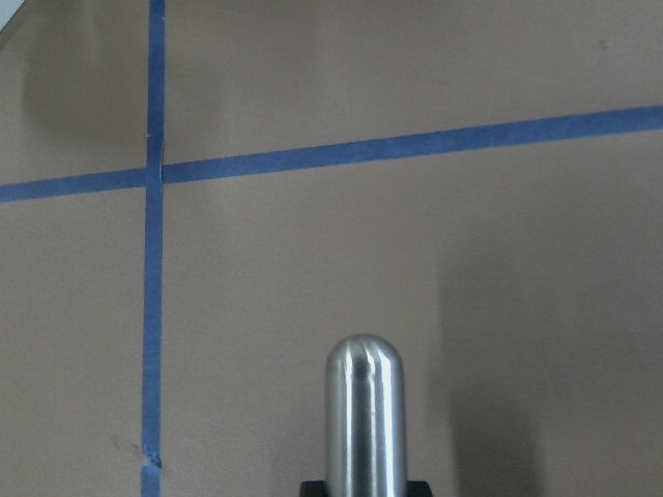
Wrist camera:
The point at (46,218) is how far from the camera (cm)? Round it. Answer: It's roughly 25 centimeters from the lens.
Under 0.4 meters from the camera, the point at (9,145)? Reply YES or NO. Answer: YES
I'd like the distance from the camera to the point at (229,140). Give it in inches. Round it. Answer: It's about 9 inches away.
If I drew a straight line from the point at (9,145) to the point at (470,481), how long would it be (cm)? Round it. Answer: Looks like 29 centimeters.
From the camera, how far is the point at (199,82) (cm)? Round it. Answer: Somewhere near 24 centimeters.
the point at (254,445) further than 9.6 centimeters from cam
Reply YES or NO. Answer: YES
